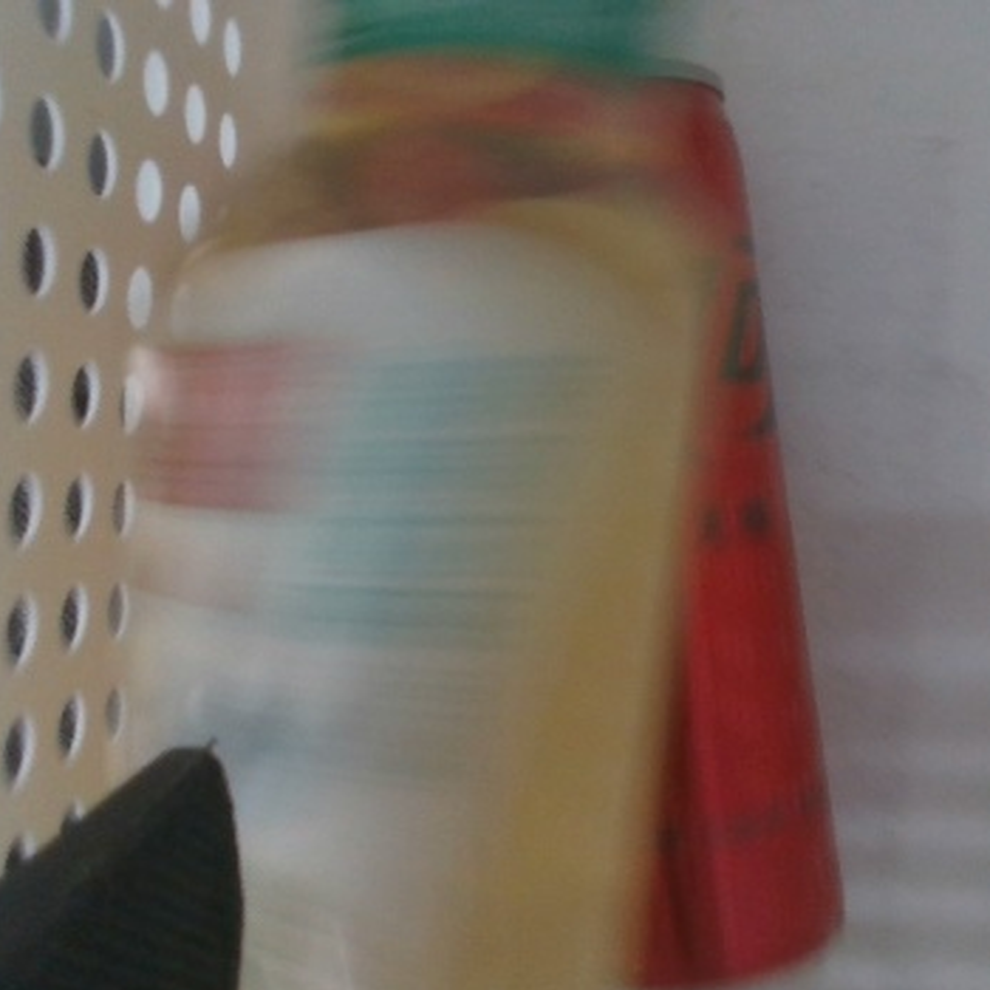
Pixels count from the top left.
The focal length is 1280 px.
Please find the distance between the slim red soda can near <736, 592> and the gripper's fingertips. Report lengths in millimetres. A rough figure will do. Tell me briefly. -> approx 88 mm
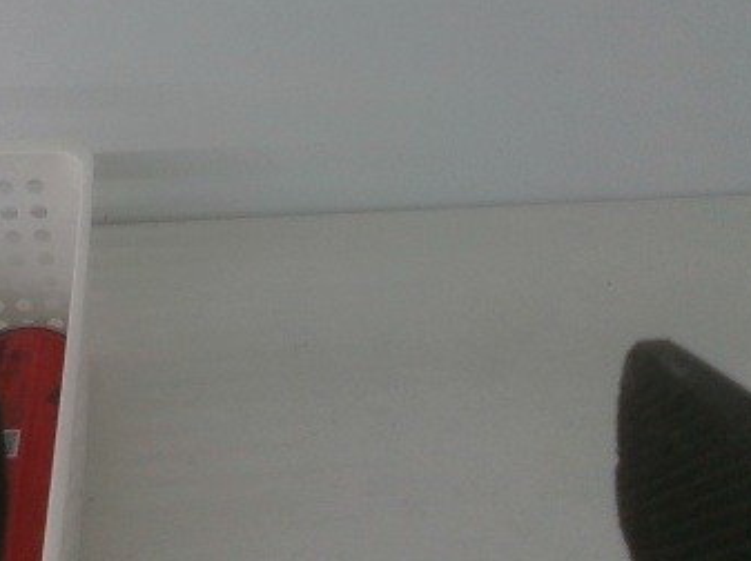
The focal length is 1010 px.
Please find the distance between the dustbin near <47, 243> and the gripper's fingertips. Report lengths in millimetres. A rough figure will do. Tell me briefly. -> approx 440 mm
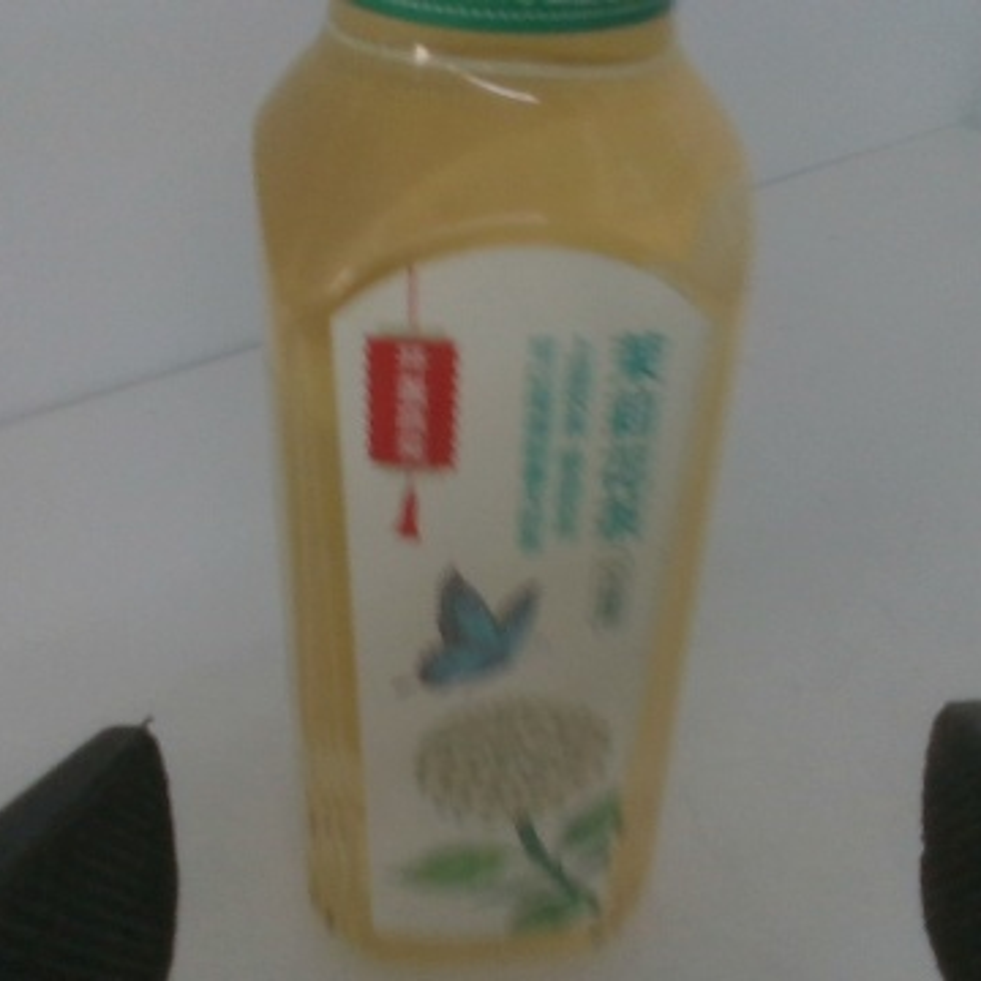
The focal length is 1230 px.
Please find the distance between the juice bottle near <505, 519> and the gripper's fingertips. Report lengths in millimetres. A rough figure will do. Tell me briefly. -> approx 42 mm
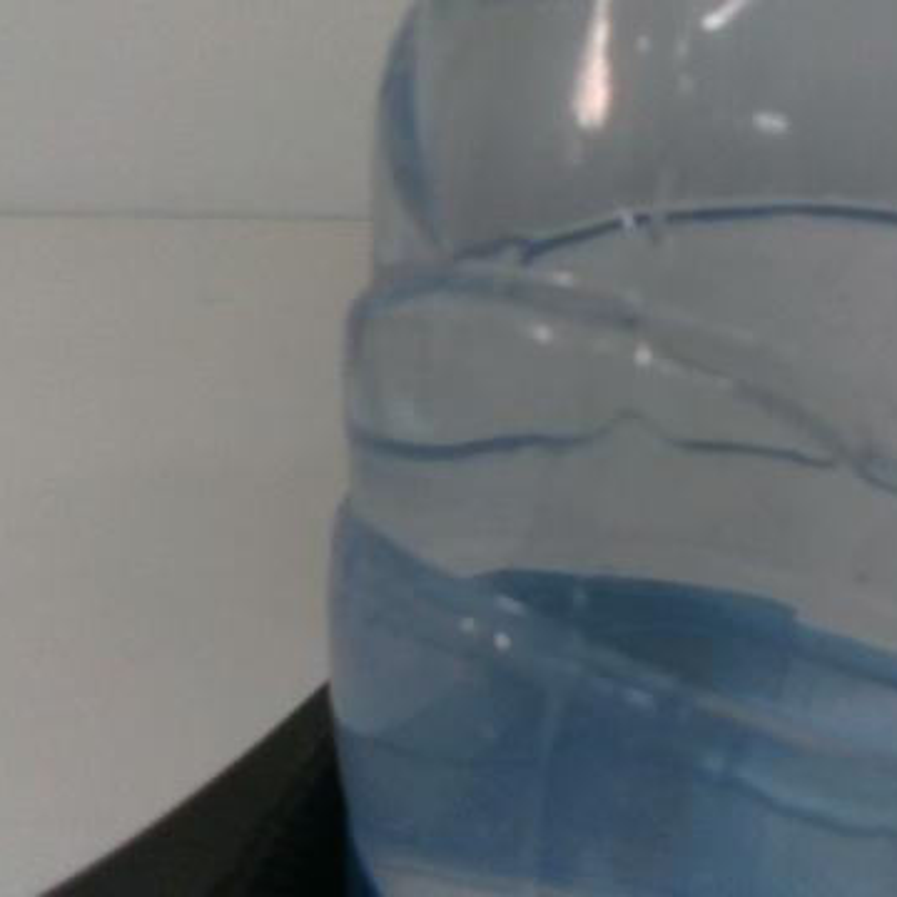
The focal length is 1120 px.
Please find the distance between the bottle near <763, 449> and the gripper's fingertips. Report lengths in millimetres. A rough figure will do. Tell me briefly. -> approx 173 mm
